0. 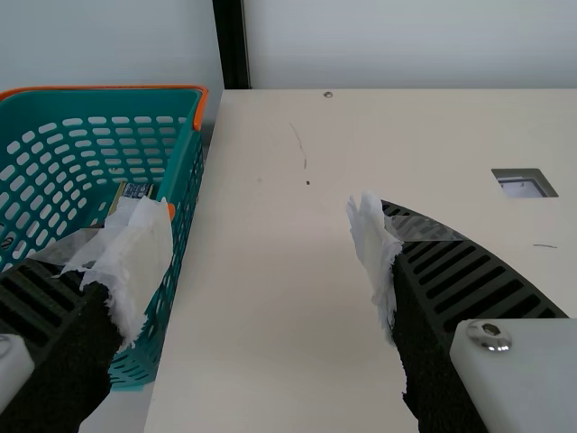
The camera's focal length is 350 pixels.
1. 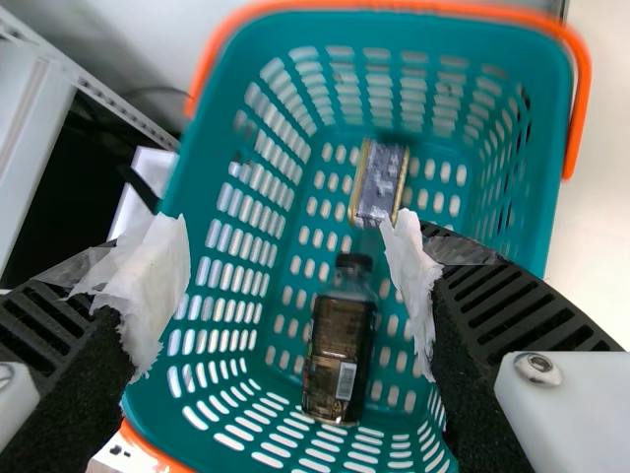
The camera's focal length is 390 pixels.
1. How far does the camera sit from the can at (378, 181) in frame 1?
41.8 centimeters
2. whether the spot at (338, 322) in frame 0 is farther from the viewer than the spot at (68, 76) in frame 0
no
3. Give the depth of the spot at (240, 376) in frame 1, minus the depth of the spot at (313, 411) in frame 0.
14.5 centimeters
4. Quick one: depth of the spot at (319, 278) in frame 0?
33.8 centimeters
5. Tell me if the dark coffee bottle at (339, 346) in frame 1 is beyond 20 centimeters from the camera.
yes
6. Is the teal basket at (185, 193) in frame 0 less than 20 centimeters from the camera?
no
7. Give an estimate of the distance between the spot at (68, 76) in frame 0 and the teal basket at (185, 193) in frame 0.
42.9 centimeters
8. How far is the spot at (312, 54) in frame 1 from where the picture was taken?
35.0 centimeters
